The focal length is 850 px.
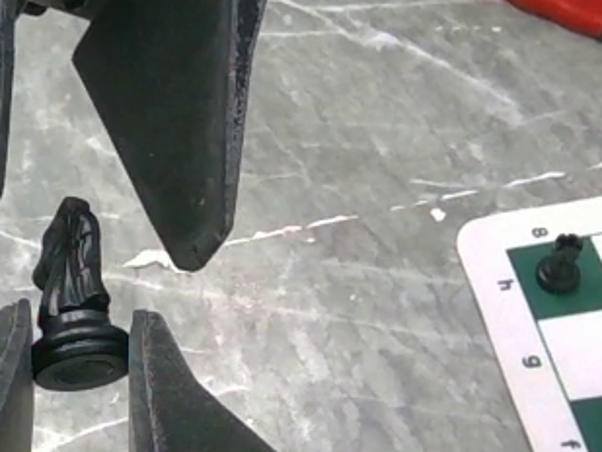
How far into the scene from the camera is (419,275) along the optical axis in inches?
16.07

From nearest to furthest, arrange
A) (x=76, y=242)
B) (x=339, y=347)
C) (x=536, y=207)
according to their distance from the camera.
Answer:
1. (x=76, y=242)
2. (x=339, y=347)
3. (x=536, y=207)

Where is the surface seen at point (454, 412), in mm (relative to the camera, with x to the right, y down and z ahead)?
(61, 77, 372)

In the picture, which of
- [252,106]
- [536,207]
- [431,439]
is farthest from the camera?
[252,106]

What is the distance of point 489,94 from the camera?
1.533 feet

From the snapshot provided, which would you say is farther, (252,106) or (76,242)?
(252,106)

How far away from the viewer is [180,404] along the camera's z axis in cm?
9.7

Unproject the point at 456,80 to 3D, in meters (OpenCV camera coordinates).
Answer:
(0.079, -0.077, 0.474)

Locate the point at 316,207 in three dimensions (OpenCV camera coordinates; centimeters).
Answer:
(0.6, -0.9, 43.2)

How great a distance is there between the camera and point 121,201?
1.442 feet

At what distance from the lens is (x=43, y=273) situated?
14.2cm

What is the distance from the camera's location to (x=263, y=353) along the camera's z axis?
1.275ft

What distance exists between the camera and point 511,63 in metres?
0.480

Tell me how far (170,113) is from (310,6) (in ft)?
1.150

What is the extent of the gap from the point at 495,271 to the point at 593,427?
0.077 meters

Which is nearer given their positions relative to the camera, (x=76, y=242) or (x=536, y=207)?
(x=76, y=242)

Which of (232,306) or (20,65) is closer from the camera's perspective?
(232,306)

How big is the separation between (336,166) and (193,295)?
0.101 metres

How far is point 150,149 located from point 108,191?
0.270m

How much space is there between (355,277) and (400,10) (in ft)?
0.588

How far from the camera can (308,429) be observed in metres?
0.369

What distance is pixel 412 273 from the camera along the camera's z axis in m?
0.409

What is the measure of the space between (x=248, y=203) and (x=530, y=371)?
5.93 inches
